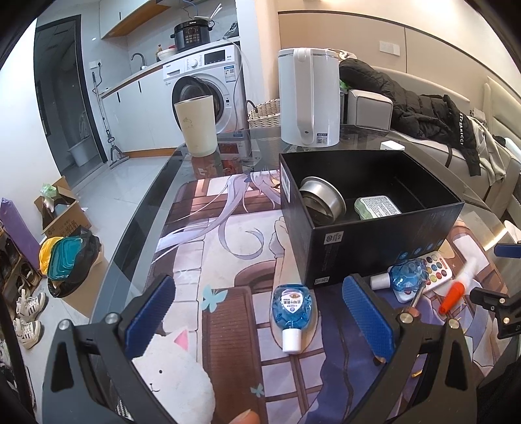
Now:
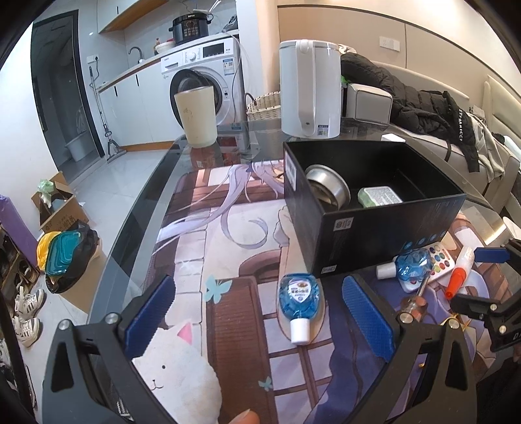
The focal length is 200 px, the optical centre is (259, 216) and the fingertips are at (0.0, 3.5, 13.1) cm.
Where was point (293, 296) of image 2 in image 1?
[285, 307]
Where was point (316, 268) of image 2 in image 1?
[308, 280]
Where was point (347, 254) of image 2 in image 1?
[339, 266]
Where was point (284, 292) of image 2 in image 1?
[277, 303]
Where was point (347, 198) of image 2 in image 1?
[343, 208]
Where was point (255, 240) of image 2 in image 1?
[251, 251]
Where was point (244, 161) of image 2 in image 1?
[245, 168]
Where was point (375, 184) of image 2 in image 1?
[373, 193]
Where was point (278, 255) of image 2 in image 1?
[273, 266]
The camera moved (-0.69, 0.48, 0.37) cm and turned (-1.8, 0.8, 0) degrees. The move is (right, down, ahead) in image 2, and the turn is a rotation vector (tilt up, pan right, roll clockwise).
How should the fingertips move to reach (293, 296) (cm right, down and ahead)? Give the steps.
Match in image 1: (285, 307)
Lens distortion: small
Without the rotation = (285, 307) rotated by (1.8, -0.8, 0) degrees = (282, 299)
Disparity in x = 282 - 293 = -11 px
Pixels from centre = 282 - 259 = 23 px
Depth = (focal length * move right - pixels from centre * move ahead) / disparity = (200 * (-0.69) - 23 * 0.37) / (-11) = (-138 - 8.51) / (-11) = -146.51 / (-11) = 13.3 cm
Right of the camera ~ 2.5 cm
Down from the camera ~ 5.7 cm
From the fingertips = (right, down, depth) - fingertips = (2.5, 5.7, 13.3) - (0.0, 3.5, 13.1) = (2.5, 2.2, 0.2) cm
Between the fingers? no
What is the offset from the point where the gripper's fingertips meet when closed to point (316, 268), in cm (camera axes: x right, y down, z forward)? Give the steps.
Match in image 1: (308, 280)
Lens distortion: small
Without the rotation = (308, 280) rotated by (1.8, -0.8, 0) degrees = (305, 273)
Disparity in x = 305 - 316 = -11 px
Pixels from centre = 305 - 259 = 46 px
Depth = (focal length * move right - pixels from centre * move ahead) / disparity = (200 * (-0.69) - 46 * 0.37) / (-11) = (-138 - 17.02) / (-11) = -155.02 / (-11) = 14.1 cm
Right of the camera ~ 4.2 cm
Down from the camera ~ 3.8 cm
From the fingertips = (right, down, depth) - fingertips = (4.2, 3.8, 14.1) - (0.0, 3.5, 13.1) = (4.2, 0.3, 1.0) cm
Between the fingers? maybe
